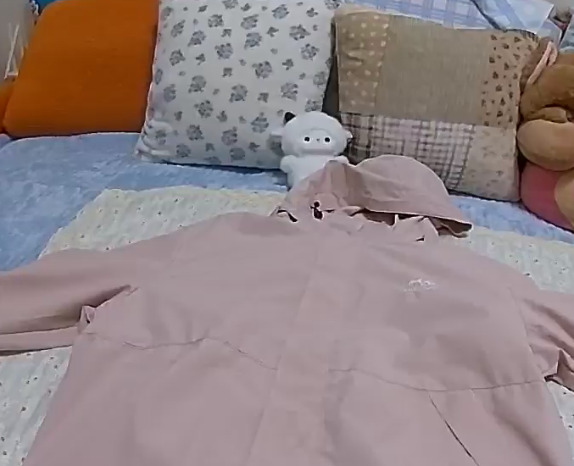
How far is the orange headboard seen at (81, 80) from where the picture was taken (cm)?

That's 123.1 cm.

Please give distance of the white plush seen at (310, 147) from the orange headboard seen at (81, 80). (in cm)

67.3 cm

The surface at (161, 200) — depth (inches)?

I'd estimate 36.4 in.

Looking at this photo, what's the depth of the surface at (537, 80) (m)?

About 0.929 m from the camera.

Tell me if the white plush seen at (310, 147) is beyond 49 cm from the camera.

yes

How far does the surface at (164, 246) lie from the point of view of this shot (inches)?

It's roughly 29.6 in from the lens.

